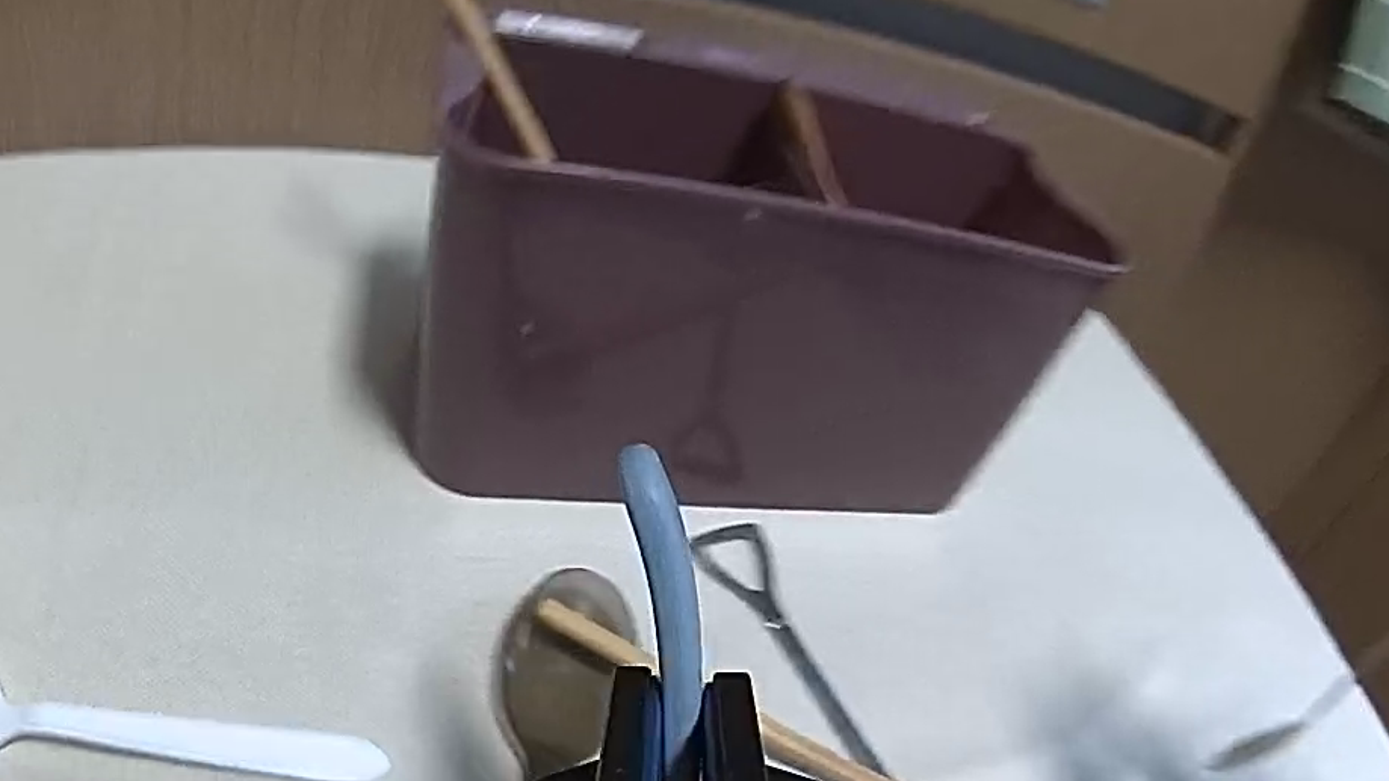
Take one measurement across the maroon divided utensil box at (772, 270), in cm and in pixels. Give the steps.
Actual size ≈ 12.9 cm
Edge pixels: (759, 506), (783, 75)
Size in the image = sqrt((783 - 759)^2 + (506 - 75)^2) = 432 px
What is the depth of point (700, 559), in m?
0.26
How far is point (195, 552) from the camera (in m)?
0.21
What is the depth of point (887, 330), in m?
0.23
